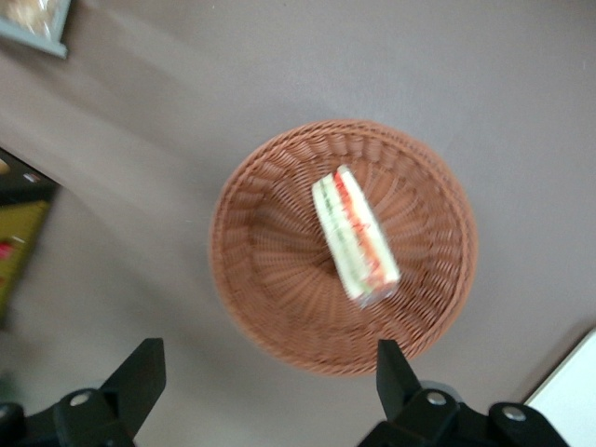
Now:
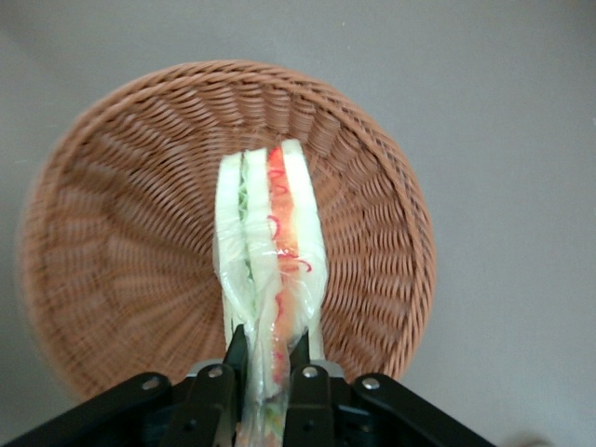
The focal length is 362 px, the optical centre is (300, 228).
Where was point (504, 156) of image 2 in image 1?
[512, 117]
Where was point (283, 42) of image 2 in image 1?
[326, 92]
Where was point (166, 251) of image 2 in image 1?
[290, 252]
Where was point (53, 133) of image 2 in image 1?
[201, 198]
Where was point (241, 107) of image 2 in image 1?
[314, 149]
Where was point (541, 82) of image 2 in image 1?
[529, 51]
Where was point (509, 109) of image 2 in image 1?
[508, 81]
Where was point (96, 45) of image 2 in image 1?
[211, 135]
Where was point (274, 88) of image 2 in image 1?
[332, 133]
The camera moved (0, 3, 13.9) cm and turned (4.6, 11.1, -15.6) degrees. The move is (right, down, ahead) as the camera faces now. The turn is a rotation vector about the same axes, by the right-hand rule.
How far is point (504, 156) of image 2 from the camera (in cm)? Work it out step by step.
Same point in image 1: (512, 117)
Lens distortion: small
Corrected for the turn = (512, 117) rotated by (-4.6, -11.1, 15.6) degrees = (440, 202)
Parallax in x = 440 - 504 = -64 px
Pixels from centre = 440 - 300 = 140 px
Depth = (focal length * move right - pixels from centre * move ahead) / parallax = (362 * 0 - 140 * 13.9) / (-64) = (0 - 1946) / (-64) = -1946 / (-64) = 30.4 cm
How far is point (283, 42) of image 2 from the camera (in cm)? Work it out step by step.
Same point in image 1: (326, 92)
Lens distortion: small
Corrected for the turn = (326, 92) rotated by (-4.6, -11.1, 15.6) degrees = (288, 127)
Parallax in y = 127 - 42 = 85 px
Pixels from centre = 127 - 228 = -101 px
Depth = (focal length * move down - pixels from centre * move ahead) / parallax = (362 * 3 - (-101) * 13.9) / 85 = (1086 - (-1403.9)) / 85 = 2489.9 / 85 = 29.3 cm
